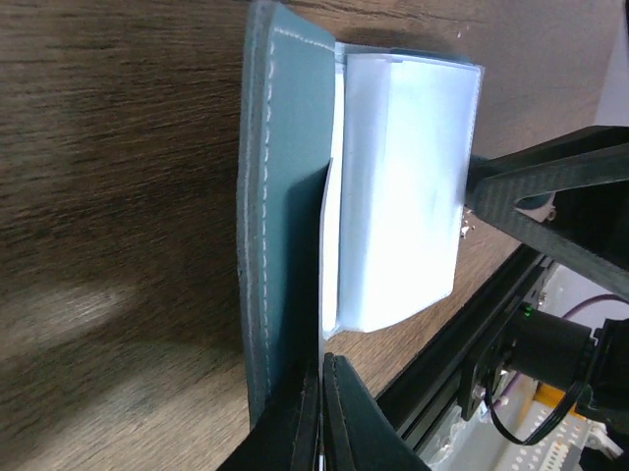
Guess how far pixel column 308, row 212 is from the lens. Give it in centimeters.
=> 10 cm
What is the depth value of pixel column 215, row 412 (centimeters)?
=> 12 cm
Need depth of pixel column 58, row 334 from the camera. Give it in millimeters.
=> 79 mm
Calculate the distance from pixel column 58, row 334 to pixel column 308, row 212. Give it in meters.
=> 0.06 m
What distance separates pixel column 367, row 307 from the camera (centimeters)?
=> 14 cm
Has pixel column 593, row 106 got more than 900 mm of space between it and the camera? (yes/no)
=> no
